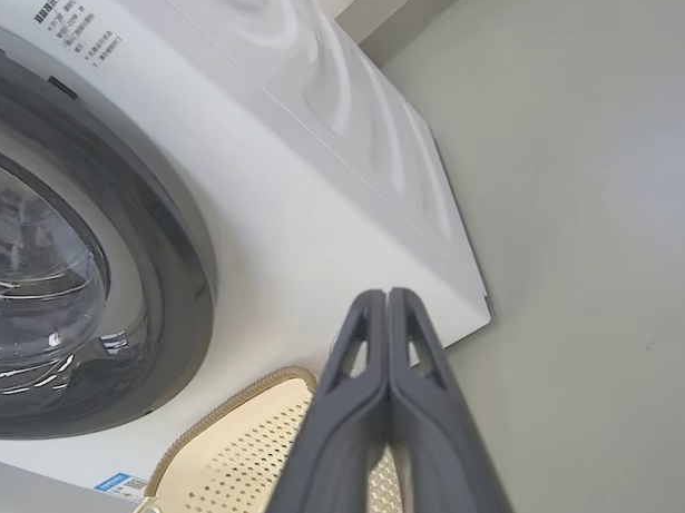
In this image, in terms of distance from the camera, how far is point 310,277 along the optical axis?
0.489m

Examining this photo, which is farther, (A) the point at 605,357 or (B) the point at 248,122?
(A) the point at 605,357

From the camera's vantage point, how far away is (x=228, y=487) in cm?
67.0

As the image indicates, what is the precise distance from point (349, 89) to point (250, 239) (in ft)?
0.735

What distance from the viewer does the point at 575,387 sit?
0.465 m

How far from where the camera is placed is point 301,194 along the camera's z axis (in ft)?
1.395

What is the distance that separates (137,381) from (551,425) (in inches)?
14.49

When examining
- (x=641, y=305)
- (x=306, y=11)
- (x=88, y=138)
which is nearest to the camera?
(x=88, y=138)

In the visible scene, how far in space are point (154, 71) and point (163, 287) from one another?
0.530ft

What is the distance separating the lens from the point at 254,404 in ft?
1.974

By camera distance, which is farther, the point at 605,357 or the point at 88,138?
the point at 605,357

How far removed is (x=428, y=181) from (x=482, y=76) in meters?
0.301

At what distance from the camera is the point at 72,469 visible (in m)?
0.693

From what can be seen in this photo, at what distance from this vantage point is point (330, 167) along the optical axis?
433mm

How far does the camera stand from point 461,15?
99.9cm

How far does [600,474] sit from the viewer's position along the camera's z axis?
16.30 inches

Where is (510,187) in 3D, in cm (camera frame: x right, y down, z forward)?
(21.1, -8.4, 65.5)

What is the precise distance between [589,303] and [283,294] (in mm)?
283

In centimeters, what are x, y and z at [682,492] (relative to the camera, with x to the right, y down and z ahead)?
(23.5, 16.3, 36.8)

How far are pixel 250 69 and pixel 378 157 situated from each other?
0.556 feet

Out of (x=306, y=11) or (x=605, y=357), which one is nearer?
(x=605, y=357)

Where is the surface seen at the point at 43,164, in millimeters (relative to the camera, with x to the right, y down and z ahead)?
(-191, -59, 355)

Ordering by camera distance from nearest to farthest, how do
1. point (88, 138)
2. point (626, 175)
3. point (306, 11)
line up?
point (88, 138) < point (626, 175) < point (306, 11)
